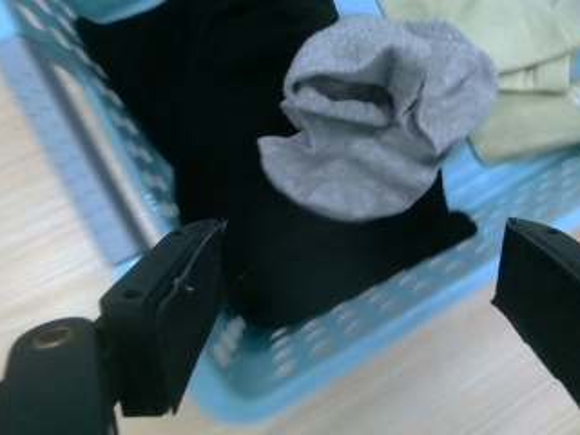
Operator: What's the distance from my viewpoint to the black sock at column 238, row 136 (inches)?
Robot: ~7.9 in
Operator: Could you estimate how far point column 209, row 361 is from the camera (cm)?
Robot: ~13.0 cm
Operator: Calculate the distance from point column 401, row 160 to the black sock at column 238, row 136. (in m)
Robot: ~0.082 m
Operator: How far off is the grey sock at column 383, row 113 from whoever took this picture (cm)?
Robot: ~18.1 cm
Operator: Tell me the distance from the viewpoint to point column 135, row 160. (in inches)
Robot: ~6.6 in
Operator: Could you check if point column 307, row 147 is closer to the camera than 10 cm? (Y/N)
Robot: N
